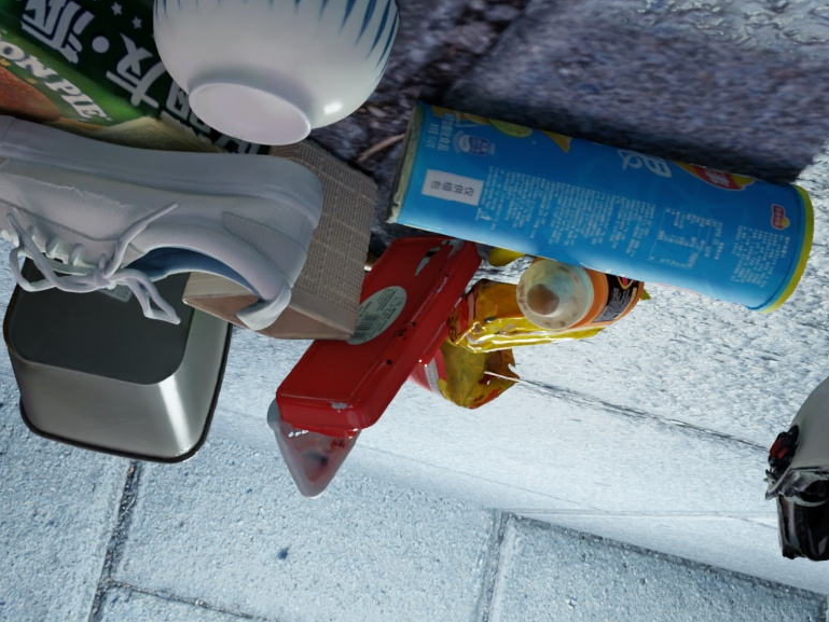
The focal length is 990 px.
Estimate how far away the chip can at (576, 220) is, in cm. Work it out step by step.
Edge pixels: (403, 158), (807, 255)
Real size parallel to the image plane ≈ 22.6 cm
Apparent size = sqrt((807 - 403)^2 + (255 - 158)^2) = 415 px
Depth = focal length * real size / apparent size = 990 * 22.6 / 415 = 53.9 cm
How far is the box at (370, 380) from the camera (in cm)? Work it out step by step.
Edge pixels: (471, 241), (289, 471)
Real size parallel to the image plane ≈ 20.7 cm
Apparent size = sqrt((471 - 289)^2 + (471 - 241)^2) = 293 px
Depth = focal length * real size / apparent size = 990 * 20.7 / 293 = 69.9 cm
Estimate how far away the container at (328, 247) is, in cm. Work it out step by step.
Edge pixels: (326, 150), (259, 332)
Real size parallel to the image plane ≈ 12.9 cm
Apparent size = sqrt((326 - 259)^2 + (332 - 150)^2) = 194 px
Depth = focal length * real size / apparent size = 990 * 12.9 / 194 = 65.8 cm
